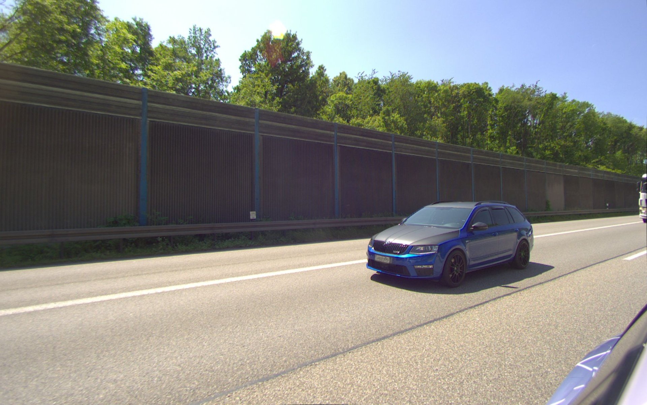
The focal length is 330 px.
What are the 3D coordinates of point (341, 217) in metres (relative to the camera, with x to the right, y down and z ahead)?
(1.02, 0.81, 15.26)

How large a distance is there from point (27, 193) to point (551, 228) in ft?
70.9

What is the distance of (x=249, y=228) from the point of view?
11.4 meters

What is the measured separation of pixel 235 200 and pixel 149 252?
3934 mm

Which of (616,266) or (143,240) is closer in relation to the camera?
(616,266)

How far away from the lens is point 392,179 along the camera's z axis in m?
17.8

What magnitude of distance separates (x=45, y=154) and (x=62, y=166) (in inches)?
19.0

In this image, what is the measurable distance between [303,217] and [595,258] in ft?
31.3

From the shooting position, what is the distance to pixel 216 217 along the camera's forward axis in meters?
12.2

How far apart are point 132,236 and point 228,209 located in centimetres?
367

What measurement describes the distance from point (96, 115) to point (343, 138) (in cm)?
979

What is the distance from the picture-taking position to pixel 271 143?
44.6 ft

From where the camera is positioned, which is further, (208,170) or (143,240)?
(208,170)

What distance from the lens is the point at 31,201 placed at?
9.16m

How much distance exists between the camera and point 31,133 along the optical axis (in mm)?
9197

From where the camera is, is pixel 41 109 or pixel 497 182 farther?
pixel 497 182

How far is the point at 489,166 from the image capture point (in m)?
23.7

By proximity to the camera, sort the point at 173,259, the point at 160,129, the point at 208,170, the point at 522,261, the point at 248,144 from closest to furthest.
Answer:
the point at 522,261
the point at 173,259
the point at 160,129
the point at 208,170
the point at 248,144

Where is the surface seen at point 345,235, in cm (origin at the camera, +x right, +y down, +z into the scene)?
(107, 142, 1338)

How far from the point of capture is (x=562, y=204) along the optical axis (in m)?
30.9

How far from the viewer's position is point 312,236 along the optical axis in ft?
41.0

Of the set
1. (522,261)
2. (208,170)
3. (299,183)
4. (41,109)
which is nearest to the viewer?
(522,261)

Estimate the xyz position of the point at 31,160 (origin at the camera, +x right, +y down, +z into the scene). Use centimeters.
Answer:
(-791, -101, 919)
